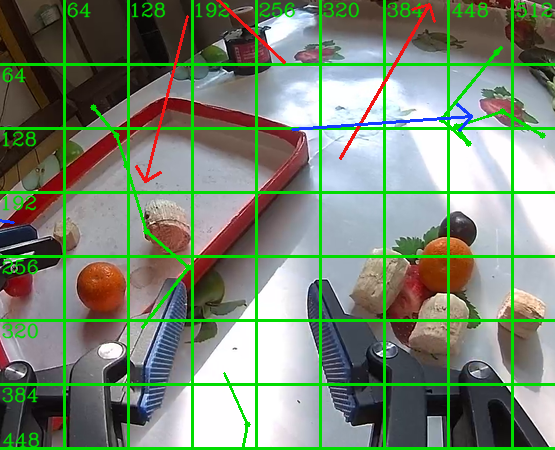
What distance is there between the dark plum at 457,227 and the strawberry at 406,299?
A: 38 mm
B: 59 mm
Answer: B
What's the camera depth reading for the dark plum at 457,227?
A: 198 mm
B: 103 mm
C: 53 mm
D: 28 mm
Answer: A
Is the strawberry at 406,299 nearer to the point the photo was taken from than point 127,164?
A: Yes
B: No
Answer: A
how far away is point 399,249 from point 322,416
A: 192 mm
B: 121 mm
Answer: B
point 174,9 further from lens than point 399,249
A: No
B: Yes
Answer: B
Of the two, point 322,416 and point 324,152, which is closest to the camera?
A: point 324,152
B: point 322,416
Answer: B
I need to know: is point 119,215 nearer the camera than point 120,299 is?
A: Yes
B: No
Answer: B
